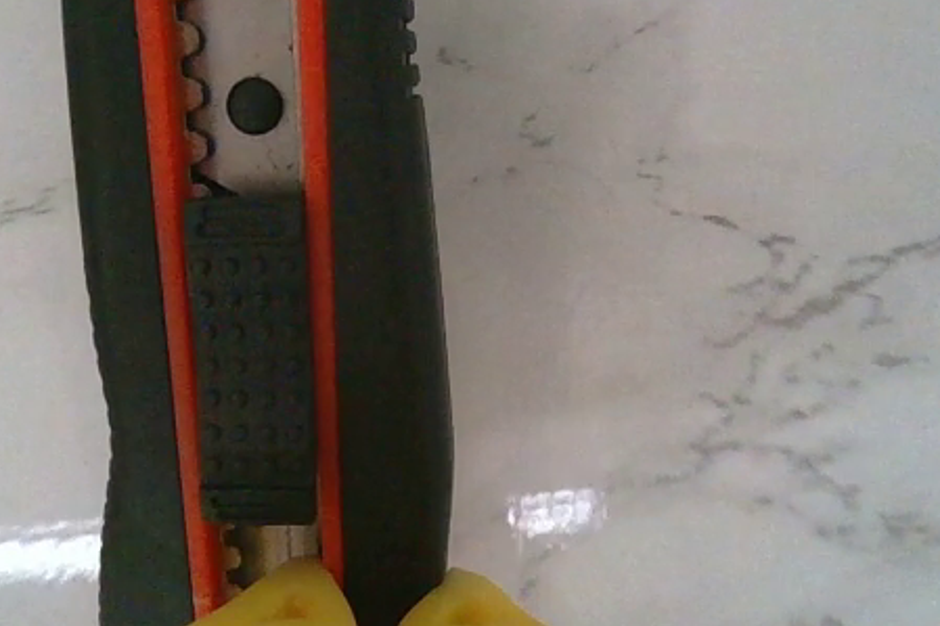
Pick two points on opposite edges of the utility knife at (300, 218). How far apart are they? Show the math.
Real span ≈ 3.6 cm
Edge pixels: (85, 232), (432, 210)
Span in pixels = sqrt((432 - 85)^2 + (232 - 210)^2) = 348 px
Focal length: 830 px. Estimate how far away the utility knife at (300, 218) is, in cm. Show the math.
Depth = focal length * real span / span in pixels = 830 * 3.6 / 348 = 8.6 cm
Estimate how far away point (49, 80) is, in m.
0.103
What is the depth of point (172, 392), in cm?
8.8
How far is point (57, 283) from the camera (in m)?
0.111
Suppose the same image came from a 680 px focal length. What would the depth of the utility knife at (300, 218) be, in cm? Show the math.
Depth = focal length * real span / span in pixels = 680 * 3.6 / 348 = 7.0 cm
